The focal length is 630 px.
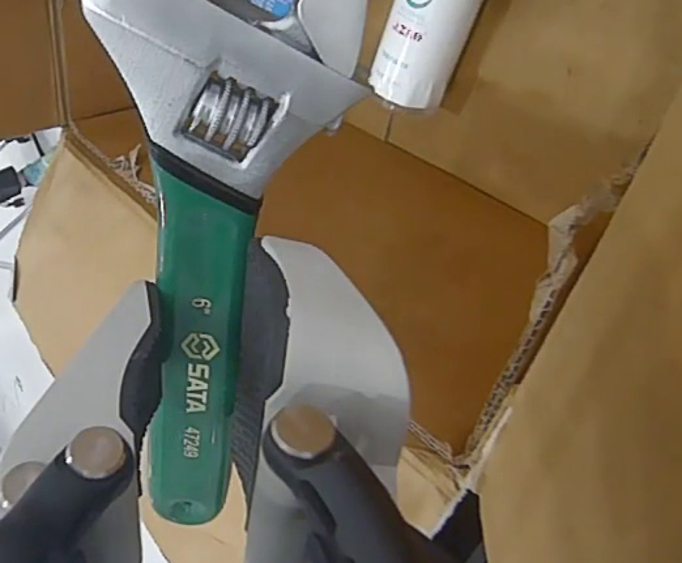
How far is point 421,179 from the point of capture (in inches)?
14.05

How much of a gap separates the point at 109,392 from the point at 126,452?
0.016m

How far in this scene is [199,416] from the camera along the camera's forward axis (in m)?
0.130

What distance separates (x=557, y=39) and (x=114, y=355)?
26.9 centimetres

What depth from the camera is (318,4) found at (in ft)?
0.351

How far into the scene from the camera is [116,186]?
1.025 feet

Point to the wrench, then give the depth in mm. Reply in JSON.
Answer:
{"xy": [192, 281], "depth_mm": 118}

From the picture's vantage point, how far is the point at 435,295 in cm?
28.1

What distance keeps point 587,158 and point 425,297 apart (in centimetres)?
10.4

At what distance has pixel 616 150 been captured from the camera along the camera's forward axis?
0.301m

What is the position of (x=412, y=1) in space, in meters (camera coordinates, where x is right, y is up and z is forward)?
(0.032, 0.132, 0.306)

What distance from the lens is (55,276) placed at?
0.343 metres

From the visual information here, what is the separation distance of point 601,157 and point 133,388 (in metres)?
0.266

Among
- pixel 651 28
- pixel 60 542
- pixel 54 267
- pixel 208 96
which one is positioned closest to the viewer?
pixel 60 542

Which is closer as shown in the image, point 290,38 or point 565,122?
point 290,38

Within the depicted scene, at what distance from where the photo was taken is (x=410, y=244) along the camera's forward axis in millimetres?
307

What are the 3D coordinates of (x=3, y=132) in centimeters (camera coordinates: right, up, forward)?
(-18.9, 8.4, 32.2)

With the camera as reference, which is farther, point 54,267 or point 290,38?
point 54,267
